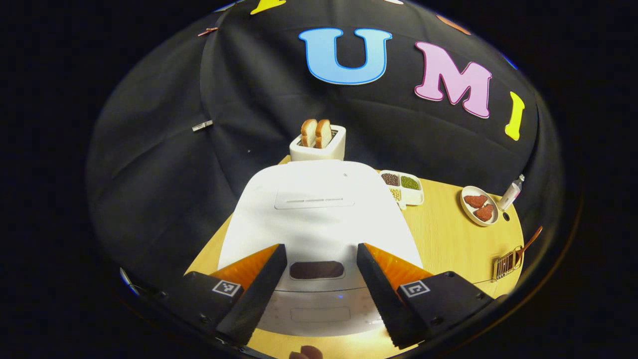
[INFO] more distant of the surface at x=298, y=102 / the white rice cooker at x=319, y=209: surface at x=298, y=102
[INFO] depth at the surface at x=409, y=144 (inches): 19.1
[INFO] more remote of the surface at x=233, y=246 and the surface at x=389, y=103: surface at x=389, y=103
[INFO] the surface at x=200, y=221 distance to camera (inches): 25.6
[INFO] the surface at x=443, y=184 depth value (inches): 14.1
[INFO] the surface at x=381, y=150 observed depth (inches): 21.0
